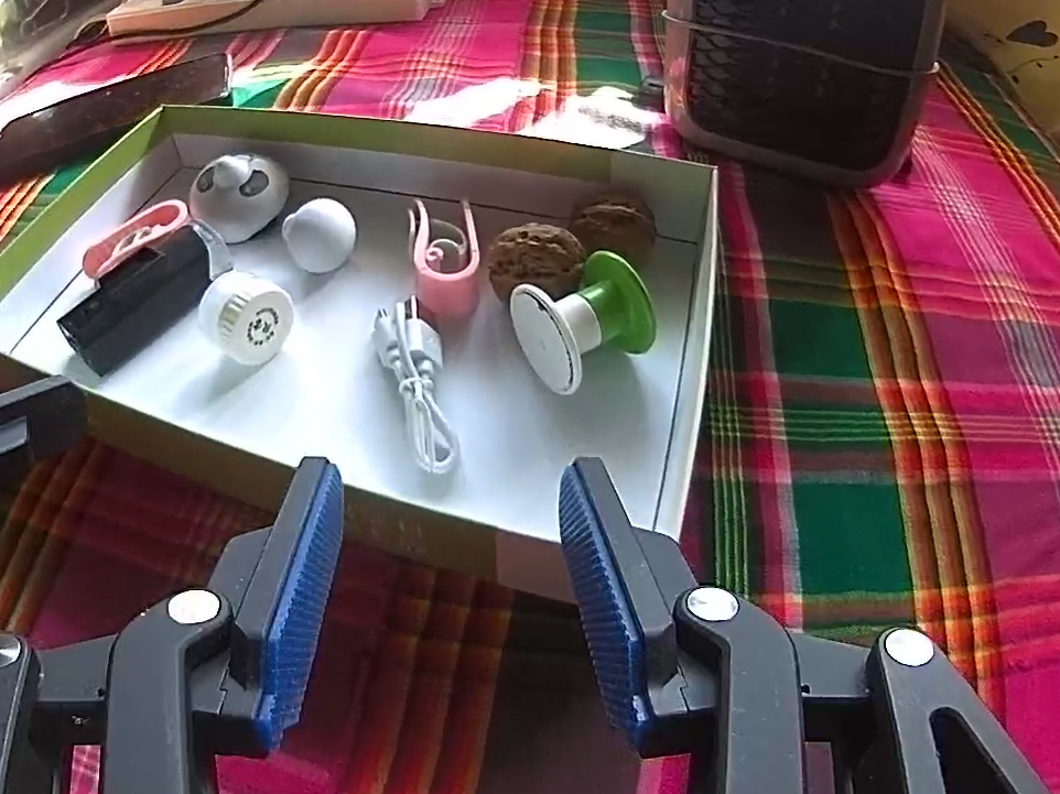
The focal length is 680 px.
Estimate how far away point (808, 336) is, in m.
0.208
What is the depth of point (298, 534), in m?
0.095
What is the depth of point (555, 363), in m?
0.189
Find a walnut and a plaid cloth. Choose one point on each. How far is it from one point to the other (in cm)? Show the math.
Walnut: at (617, 220), depth ≈ 21.8 cm
Plaid cloth: at (966, 430), depth ≈ 17.2 cm
Offset across the image ≈ 13.3 cm
Depth offset = 21.8 − 17.2 = 4.6 cm
Total distance = √(offset across the image² + depth offset²) = √(13.3² + 4.6²) = 14.1 cm
